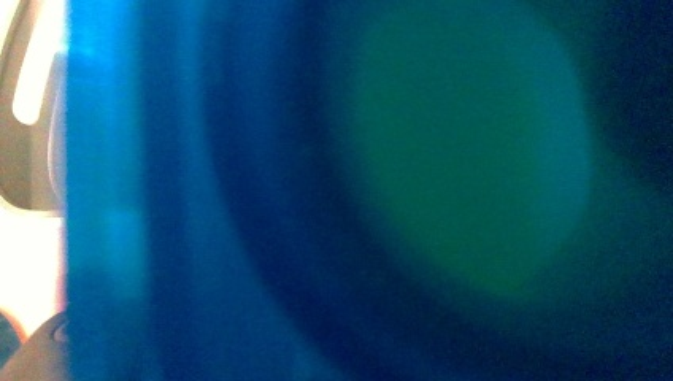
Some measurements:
Measured in 3D, the distance from the surface at x=16, y=197 to the surface at x=48, y=97 is 62 mm.
The distance separating the surface at x=30, y=124 and the surface at x=16, y=167 is roughly 26 mm.
Comparing how far the surface at x=48, y=97 and the surface at x=16, y=197 are from the camera, the nearer is the surface at x=16, y=197.
In this image, the depth of the surface at x=15, y=194 is roughly 156 mm.
From the viewpoint of this photo, the surface at x=30, y=124 is 173 mm away.
